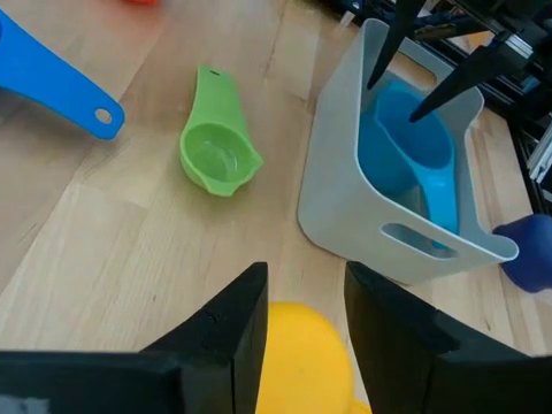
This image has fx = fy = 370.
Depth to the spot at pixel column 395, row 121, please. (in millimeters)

roughly 343mm

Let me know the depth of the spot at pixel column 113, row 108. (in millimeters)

roughly 230mm

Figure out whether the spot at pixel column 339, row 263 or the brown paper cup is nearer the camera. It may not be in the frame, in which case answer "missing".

missing

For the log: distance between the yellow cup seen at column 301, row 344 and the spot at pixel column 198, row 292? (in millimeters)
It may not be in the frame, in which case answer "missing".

roughly 71mm

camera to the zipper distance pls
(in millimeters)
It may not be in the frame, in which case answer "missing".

missing

